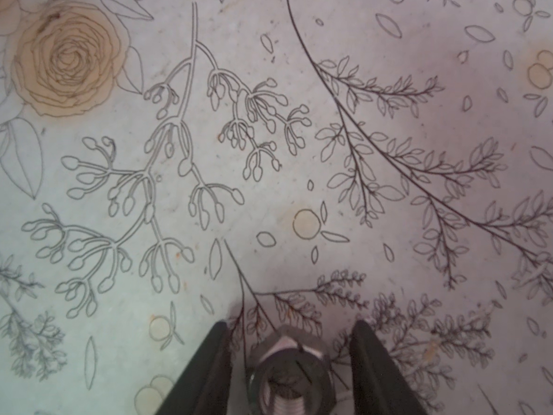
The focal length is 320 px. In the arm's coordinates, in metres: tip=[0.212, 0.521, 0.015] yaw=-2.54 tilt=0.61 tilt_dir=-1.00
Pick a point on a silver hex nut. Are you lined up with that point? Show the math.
Silver hex nut: at (288, 385)
Going straight down, the gripper lands at: (288, 343)
Error right in the picture ≈ -0.001 m
Error up in the picture ≈ -0.014 m
Picture right, in the arm's axes = (cos(yaw), sin(yaw)) = (cos(-2.54), sin(-2.54)) = (-0.824, -0.566)
Picture up, in the arm's axes = (-sin(yaw), cos(yaw)) = (0.566, -0.824)
Move = error right · picture right + error up · picture up = -0.001 · (-0.824, -0.566) + (-0.014) · (0.566, -0.824) = (-0.007, 0.012) m
Target = tip + move = (0.212, 0.521) + (-0.007, 0.012) = (0.205, 0.533) m
Distance to move = √((-0.007)² + 0.012²) = 0.014 m
Lined up (within 0.02 m)? 0.014 < 0.02, so yes
